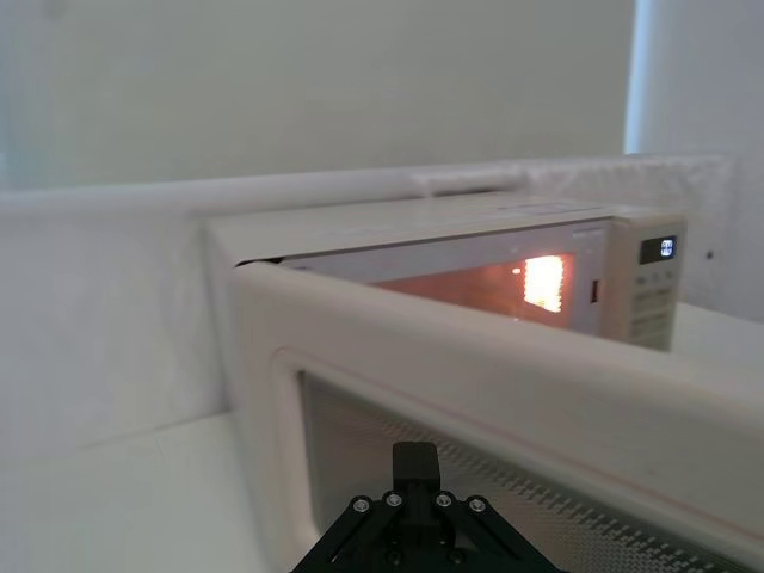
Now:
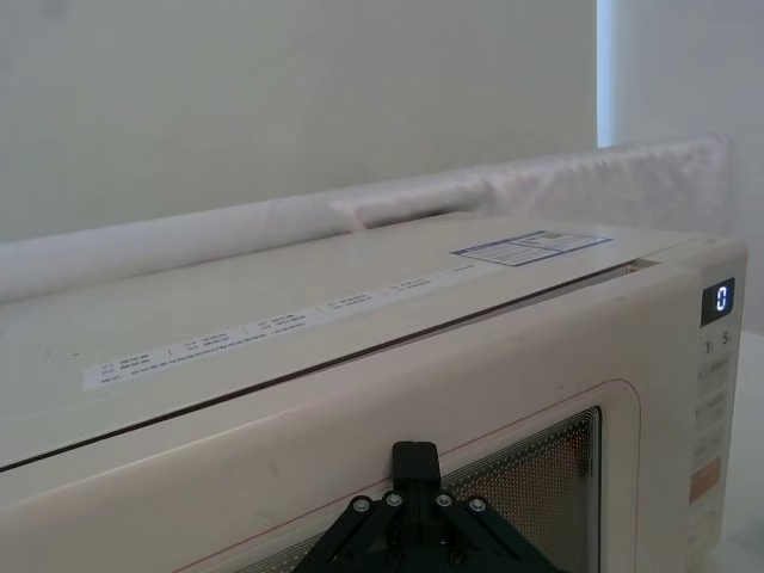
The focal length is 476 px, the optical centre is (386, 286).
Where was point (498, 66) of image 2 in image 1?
[544, 81]
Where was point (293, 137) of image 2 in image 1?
[382, 126]
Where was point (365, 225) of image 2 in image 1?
[433, 193]
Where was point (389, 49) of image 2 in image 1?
[459, 63]
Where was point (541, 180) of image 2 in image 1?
[568, 175]
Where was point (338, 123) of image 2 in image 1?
[415, 118]
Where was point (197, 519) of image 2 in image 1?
[381, 288]
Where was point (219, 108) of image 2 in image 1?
[333, 99]
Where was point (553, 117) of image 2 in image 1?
[586, 126]
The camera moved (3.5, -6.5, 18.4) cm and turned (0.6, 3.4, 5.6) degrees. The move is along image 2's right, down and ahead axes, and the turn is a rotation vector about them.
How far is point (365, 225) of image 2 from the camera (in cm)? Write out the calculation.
Same point in image 1: (433, 193)
Lens distortion: small
Without the rotation = (433, 193) rotated by (-0.6, -3.4, -5.6) degrees = (396, 196)
Parallax in x = 396 - 365 = 31 px
Pixels from centre = 396 - 386 = 10 px
Depth = (focal length × move right - pixels from centre × move ahead) / parallax = (476 × 3.5 - 10 × 18.4) / 31 = (1666 - 184) / 31 = 1482 / 31 = 47.8 cm
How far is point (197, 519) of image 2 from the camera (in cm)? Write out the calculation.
Same point in image 1: (381, 288)
Lens distortion: small
Without the rotation = (381, 288) rotated by (-0.6, -3.4, -5.6) degrees = (353, 295)
Parallax in y = 295 - 519 = -224 px
Pixels from centre = 295 - 286 = 9 px
Depth = (focal length × move down - pixels from centre × move ahead) / parallax = (476 × (-6.5) - 9 × 18.4) / (-224) = (-3094 - 165.6) / (-224) = -3259.6 / (-224) = 14.6 cm
